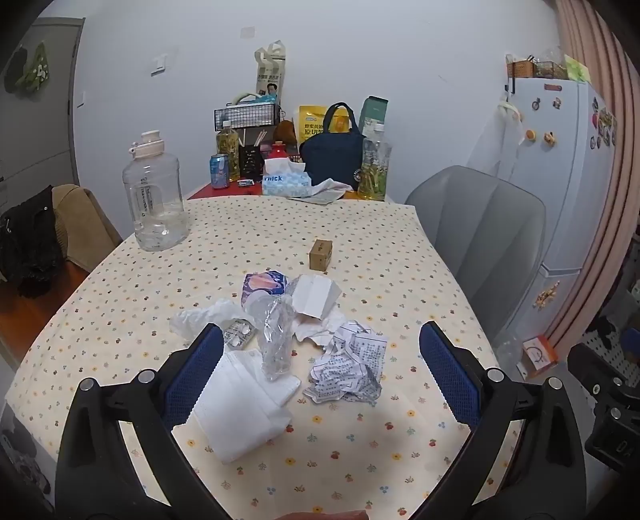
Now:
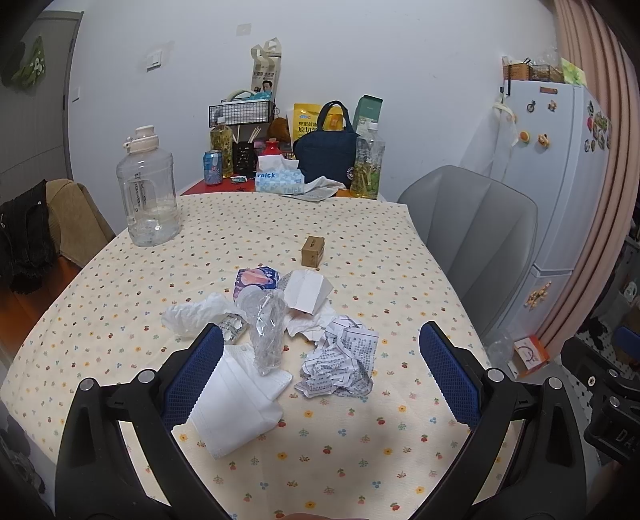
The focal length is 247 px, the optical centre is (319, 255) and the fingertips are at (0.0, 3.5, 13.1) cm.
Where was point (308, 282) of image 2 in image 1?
[316, 286]
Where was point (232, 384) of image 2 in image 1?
[240, 389]
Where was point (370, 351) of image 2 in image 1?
[379, 356]
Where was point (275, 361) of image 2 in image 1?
[284, 367]
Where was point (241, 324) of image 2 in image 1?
[249, 329]
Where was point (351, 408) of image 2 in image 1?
[360, 413]
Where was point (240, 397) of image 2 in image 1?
[248, 402]
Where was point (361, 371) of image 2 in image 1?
[370, 376]
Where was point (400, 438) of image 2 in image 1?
[409, 443]
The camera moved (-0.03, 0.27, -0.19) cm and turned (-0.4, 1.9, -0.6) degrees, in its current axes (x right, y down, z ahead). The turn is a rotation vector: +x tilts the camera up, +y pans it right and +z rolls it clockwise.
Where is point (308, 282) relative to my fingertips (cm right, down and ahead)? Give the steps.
Match in image 1: (316, 286)
Lens distortion: small
Corrected for the turn = (316, 286) rotated by (0.4, -1.9, 0.6) degrees = (307, 284)
Shift in y = 284 - 282 = 2 px, too small to triangulate
Depth ≈ 26.2 cm
Right of the camera = (x - centre x) × depth / focal length = (308 - 319) × 26.2 / 247 = -1.2 cm
Down from the camera = (y - centre y) × depth / focal length = (282 - 255) × 26.2 / 247 = 2.9 cm
From the fingertips = (right, down, depth) - fingertips = (-1.2, 2.9, 26.2) - (0.0, 3.5, 13.1) = (-1.2, -0.6, 13.1) cm
Between the fingers? no
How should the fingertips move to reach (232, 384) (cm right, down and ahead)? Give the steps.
Match in image 1: (240, 389)
Lens distortion: too large to triangulate
Depth ≈ 18.8 cm
Right of the camera ≈ -7.8 cm
Down from the camera ≈ 11.4 cm
From the fingertips = (right, down, depth) - fingertips = (-7.8, 11.4, 18.8) - (0.0, 3.5, 13.1) = (-7.8, 7.9, 5.7) cm
Between the fingers? no
